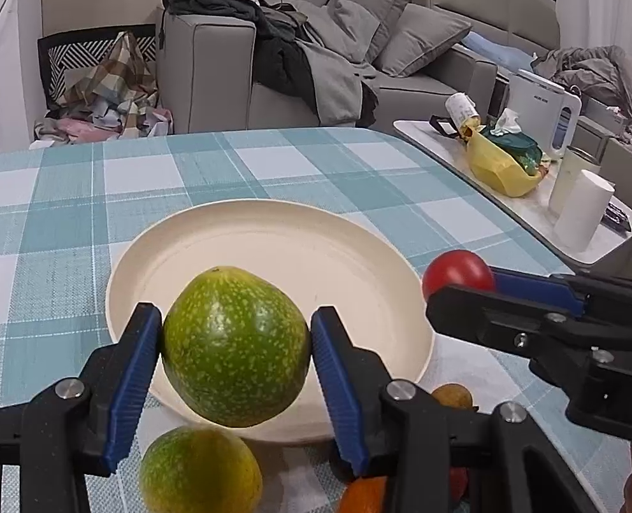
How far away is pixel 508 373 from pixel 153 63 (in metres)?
2.106

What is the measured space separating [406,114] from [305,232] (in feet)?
4.956

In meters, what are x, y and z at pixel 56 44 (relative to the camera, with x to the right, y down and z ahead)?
(-1.282, -1.071, 1.450)

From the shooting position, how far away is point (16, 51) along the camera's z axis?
3.194ft

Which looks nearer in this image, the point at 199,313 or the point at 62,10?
the point at 199,313

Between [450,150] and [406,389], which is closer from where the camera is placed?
[406,389]

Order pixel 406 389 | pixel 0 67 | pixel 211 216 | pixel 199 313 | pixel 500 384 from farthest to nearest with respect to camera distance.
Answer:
pixel 0 67 > pixel 211 216 > pixel 500 384 > pixel 199 313 > pixel 406 389

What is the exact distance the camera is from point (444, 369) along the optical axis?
11.31 inches

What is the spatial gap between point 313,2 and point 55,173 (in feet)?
6.409

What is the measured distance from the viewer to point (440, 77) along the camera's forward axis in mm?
1997

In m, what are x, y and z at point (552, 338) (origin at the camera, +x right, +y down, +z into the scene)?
(0.090, 0.032, 0.125)

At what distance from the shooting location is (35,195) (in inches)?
14.18

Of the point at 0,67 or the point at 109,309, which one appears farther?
the point at 0,67

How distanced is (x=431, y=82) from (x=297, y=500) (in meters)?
2.117

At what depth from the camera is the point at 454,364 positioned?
0.960 feet

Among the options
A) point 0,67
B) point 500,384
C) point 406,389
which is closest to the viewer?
point 406,389

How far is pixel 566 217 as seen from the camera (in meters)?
0.722

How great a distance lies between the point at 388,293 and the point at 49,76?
2035mm

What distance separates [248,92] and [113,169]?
0.981 meters

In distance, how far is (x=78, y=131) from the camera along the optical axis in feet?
4.687

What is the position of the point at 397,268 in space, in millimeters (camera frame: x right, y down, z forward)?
(71, 11, 333)

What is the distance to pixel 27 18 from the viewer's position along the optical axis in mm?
1026

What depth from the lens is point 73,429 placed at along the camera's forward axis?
0.061 meters
